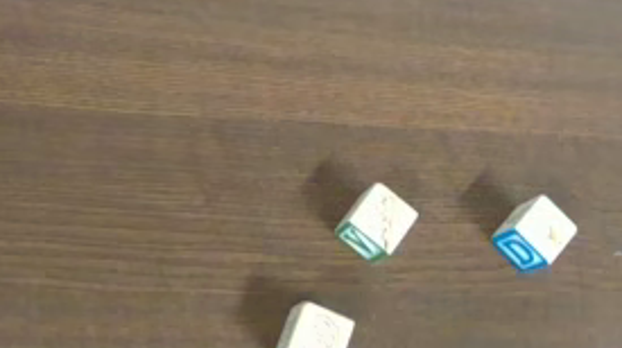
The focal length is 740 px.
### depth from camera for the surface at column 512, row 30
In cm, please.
52.0 centimeters

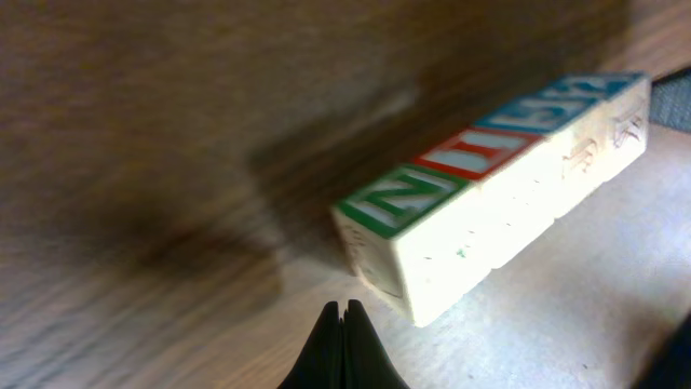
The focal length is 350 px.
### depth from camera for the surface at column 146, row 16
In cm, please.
7.3 centimeters

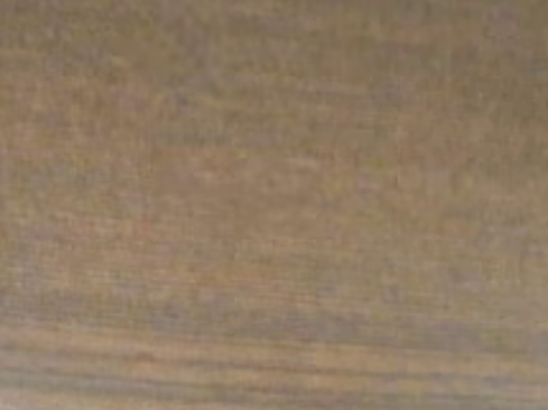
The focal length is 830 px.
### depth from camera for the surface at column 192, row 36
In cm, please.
31.1 centimeters

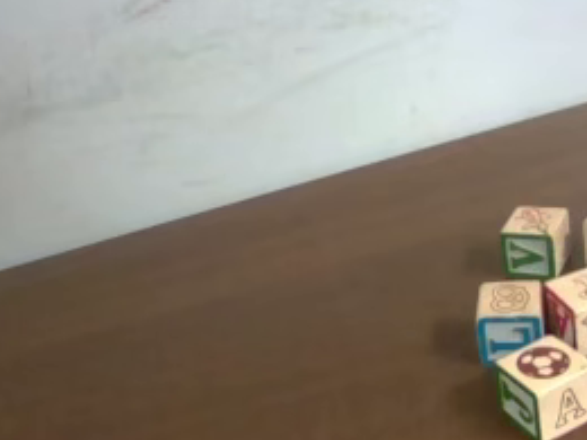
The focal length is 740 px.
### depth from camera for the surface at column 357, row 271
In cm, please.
48.6 centimeters

